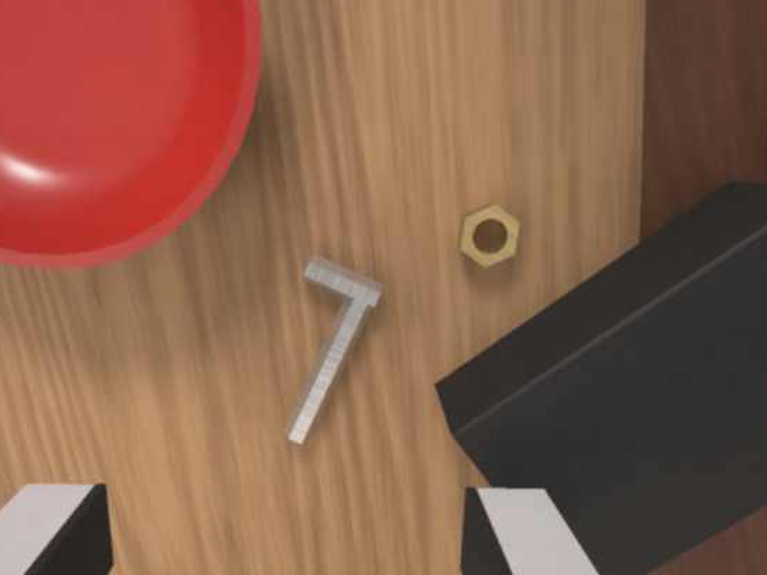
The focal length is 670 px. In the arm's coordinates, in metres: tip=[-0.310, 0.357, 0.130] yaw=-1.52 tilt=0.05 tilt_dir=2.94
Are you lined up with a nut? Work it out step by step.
Nut: at (505, 240)
Spot straight below the gripper: (301, 436)
Gap right in the image ≈ 0.050 m
Gap up in the image ≈ 0.054 m
Image right, in the arm's axes = (cos(yaw), sin(yaw)) = (cos(-1.52), sin(-1.52)) = (0.051, -0.999)
Image up, in the arm's axes = (-sin(yaw), cos(yaw)) = (0.999, 0.051)
Move = gap right · image right + gap up · image up = 0.050 · (0.051, -0.999) + 0.054 · (0.999, 0.051) = (0.056, -0.047) m
Target = tip + move = (-0.310, 0.357) + (0.056, -0.047) = (-0.254, 0.310) m
Distance to move = √(0.056² + (-0.047)²) = 0.073 m
Lined up (within 0.02 m)? 0.073 ≥ 0.02, so no
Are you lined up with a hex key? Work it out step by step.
Hex key: at (336, 343)
Spot straight below the gripper: (301, 436)
Gap right in the image ≈ 0.009 m
Gap up in the image ≈ 0.029 m
Image right, in the arm's axes = (cos(yaw), sin(yaw)) = (cos(-1.52), sin(-1.52)) = (0.051, -0.999)
Image up, in the arm's axes = (-sin(yaw), cos(yaw)) = (0.999, 0.051)
Move = gap right · image right + gap up · image up = 0.009 · (0.051, -0.999) + 0.029 · (0.999, 0.051) = (0.029, -0.008) m
Target = tip + move = (-0.310, 0.357) + (0.029, -0.008) = (-0.281, 0.349) m
Distance to move = √(0.029² + (-0.008)²) = 0.030 m
Lined up (within 0.02 m)? 0.030 ≥ 0.02, so no
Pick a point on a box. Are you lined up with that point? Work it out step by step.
Box: at (674, 381)
Spot straight below the gripper: (301, 436)
Gap right in the image ≈ 0.082 m
Gap up in the image ≈ 0.029 m
Image right, in the arm's axes = (cos(yaw), sin(yaw)) = (cos(-1.52), sin(-1.52)) = (0.051, -0.999)
Image up, in the arm's axes = (-sin(yaw), cos(yaw)) = (0.999, 0.051)
Move = gap right · image right + gap up · image up = 0.082 · (0.051, -0.999) + 0.029 · (0.999, 0.051) = (0.033, -0.080) m
Target = tip + move = (-0.310, 0.357) + (0.033, -0.080) = (-0.277, 0.277) m
Distance to move = √(0.033² + (-0.080)²) = 0.087 m
Lined up (within 0.02 m)? 0.087 ≥ 0.02, so no
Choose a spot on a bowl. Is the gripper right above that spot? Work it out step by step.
Bowl: at (45, 112)
Spot straight below the gripper: (301, 436)
Gap right in the image ≈ -0.057 m
Gap up in the image ≈ 0.082 m
Image right, in the arm's axes = (cos(yaw), sin(yaw)) = (cos(-1.52), sin(-1.52)) = (0.051, -0.999)
Image up, in the arm's axes = (-sin(yaw), cos(yaw)) = (0.999, 0.051)
Move = gap right · image right + gap up · image up = -0.057 · (0.051, -0.999) + 0.082 · (0.999, 0.051) = (0.079, 0.061) m
Target = tip + move = (-0.310, 0.357) + (0.079, 0.061) = (-0.231, 0.418) m
Distance to move = √(0.079² + 0.061²) = 0.100 m
Lined up (within 0.02 m)? 0.100 ≥ 0.02, so no
